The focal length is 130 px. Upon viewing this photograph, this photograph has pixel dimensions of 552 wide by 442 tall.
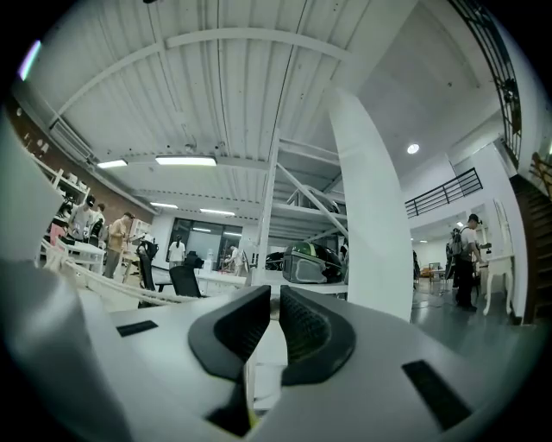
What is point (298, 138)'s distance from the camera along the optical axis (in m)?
1.81

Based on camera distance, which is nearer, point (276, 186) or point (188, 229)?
point (276, 186)

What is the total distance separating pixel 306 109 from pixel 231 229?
15.313 feet

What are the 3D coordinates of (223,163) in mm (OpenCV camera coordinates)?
(-978, -1106, 2205)

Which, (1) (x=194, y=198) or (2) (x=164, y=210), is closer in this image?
(1) (x=194, y=198)

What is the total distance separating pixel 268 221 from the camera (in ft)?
2.03

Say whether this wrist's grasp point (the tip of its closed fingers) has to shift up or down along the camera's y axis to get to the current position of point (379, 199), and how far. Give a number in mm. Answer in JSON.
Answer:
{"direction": "up", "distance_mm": 163}

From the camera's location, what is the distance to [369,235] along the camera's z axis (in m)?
0.50

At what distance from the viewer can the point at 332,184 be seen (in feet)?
3.68

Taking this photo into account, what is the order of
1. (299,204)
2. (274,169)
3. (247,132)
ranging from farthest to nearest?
(247,132) > (299,204) > (274,169)

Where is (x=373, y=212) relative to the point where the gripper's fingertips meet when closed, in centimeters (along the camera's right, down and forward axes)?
(44.0, -10.0, 39.7)

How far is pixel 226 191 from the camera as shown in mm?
3650

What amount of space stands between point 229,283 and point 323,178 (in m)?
1.98

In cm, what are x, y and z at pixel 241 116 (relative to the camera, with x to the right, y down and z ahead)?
(-47.8, -147.9, 147.8)

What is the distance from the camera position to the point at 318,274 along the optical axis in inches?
27.99

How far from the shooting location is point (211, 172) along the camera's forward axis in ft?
9.12

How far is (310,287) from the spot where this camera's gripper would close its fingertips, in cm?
59.2

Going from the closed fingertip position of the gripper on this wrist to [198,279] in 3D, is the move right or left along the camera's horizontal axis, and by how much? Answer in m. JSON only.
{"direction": "left", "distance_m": 1.244}

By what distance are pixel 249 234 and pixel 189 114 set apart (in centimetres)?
432.7

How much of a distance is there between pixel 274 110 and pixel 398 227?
1841 mm

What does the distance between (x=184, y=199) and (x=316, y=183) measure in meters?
4.50

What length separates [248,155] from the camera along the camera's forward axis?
2.24 meters

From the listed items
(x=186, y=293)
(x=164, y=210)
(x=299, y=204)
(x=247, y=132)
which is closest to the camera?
(x=299, y=204)

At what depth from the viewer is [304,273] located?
710 millimetres

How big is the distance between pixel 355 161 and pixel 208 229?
5.34 meters

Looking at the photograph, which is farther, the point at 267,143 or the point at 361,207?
the point at 267,143

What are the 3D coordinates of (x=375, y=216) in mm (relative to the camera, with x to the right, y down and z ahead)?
(437, -31, 498)
